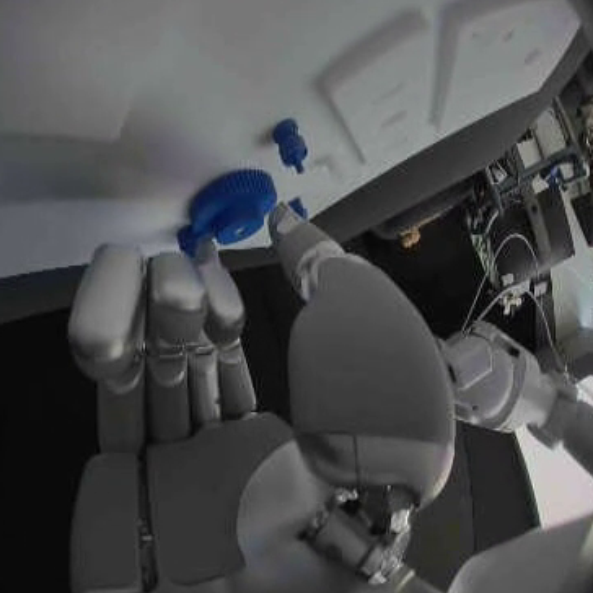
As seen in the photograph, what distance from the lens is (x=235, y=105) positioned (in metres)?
0.07

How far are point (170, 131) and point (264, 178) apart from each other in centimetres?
6.6

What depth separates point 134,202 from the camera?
89 mm

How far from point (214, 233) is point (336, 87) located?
9.8 centimetres

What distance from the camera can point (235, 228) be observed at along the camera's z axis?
0.13 m

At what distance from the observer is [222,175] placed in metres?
0.11

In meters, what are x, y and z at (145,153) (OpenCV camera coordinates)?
(-0.060, -0.048, 0.068)

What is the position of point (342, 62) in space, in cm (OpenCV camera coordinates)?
(2.2, -7.4, 6.9)

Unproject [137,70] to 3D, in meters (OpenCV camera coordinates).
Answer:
(-0.042, -0.052, 0.038)

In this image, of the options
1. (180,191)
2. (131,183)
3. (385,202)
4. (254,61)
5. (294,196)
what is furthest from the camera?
(385,202)

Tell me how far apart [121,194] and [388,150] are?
0.19 meters

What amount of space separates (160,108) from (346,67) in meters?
0.07

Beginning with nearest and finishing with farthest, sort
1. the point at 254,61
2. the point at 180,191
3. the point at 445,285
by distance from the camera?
the point at 254,61 → the point at 180,191 → the point at 445,285

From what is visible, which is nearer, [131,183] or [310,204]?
[131,183]

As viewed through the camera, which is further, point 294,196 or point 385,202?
point 385,202

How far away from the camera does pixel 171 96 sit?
0.175 ft

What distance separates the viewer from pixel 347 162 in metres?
0.16

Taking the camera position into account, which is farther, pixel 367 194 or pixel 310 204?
pixel 367 194

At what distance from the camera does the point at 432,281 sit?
2.50m

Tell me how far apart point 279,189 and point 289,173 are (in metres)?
0.02

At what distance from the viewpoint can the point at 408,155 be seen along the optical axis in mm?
196

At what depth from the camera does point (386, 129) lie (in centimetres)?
12.5

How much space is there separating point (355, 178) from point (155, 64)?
0.643 ft
